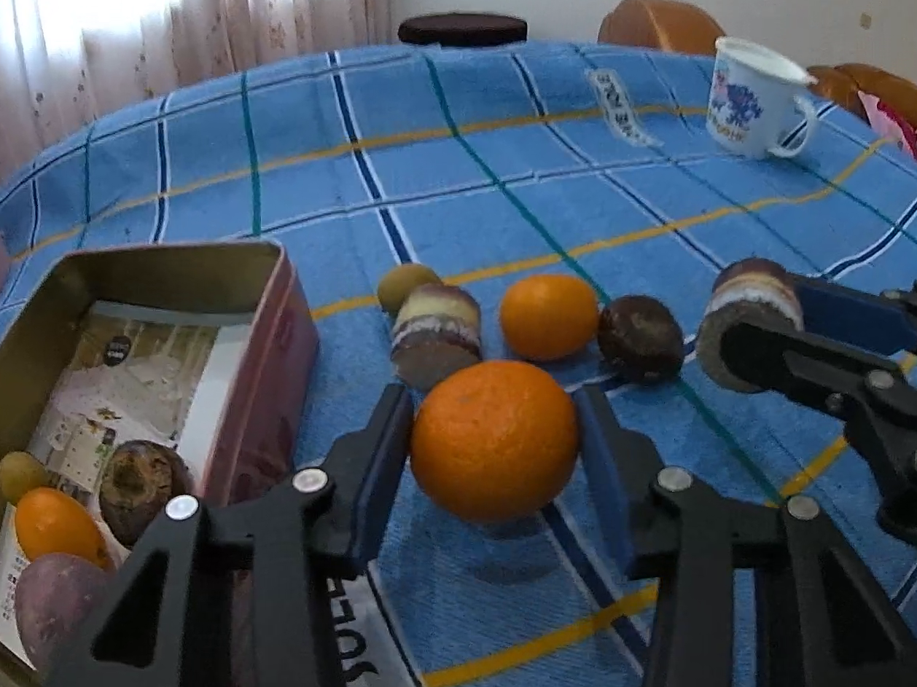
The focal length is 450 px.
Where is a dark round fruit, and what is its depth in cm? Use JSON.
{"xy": [639, 339], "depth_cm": 15.8}
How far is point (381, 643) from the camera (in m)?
0.094
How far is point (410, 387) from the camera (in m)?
0.164
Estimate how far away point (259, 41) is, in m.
1.224
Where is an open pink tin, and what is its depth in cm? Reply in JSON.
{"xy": [259, 339], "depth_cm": 12.4}
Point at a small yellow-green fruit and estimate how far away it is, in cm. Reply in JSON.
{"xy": [409, 282], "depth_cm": 17.7}
